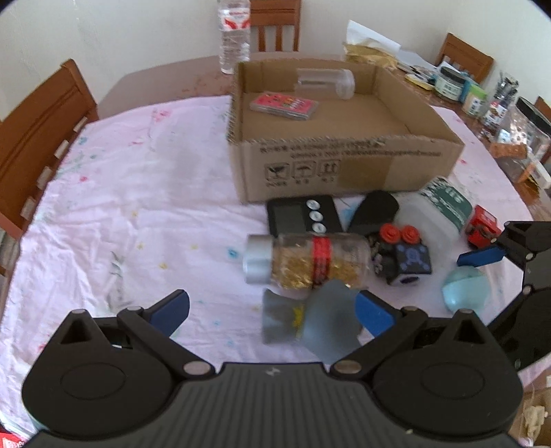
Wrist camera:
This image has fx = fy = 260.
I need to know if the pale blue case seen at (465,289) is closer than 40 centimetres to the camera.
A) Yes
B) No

A)

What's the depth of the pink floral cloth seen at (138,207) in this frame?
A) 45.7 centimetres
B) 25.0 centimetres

B)

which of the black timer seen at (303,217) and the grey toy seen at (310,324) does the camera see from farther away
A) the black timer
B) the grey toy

A)

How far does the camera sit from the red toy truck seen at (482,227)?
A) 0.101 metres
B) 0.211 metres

B)

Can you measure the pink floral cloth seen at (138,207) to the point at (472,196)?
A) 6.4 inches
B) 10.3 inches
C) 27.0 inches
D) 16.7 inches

D)

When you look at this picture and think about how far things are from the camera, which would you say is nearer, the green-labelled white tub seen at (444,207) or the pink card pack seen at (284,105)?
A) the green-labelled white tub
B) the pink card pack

A)

